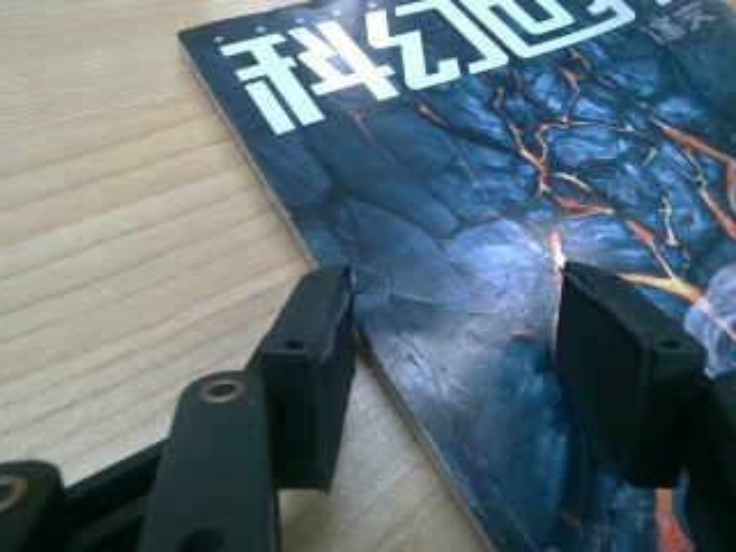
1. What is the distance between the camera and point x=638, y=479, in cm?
approx. 7.1 cm
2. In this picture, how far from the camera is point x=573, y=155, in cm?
approx. 13.9 cm
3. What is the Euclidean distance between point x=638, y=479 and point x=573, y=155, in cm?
approx. 9.6 cm
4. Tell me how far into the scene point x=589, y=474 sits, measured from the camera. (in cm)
approx. 9.4 cm
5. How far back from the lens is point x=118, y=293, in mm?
approx. 116 mm
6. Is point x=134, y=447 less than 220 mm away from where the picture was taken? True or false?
true
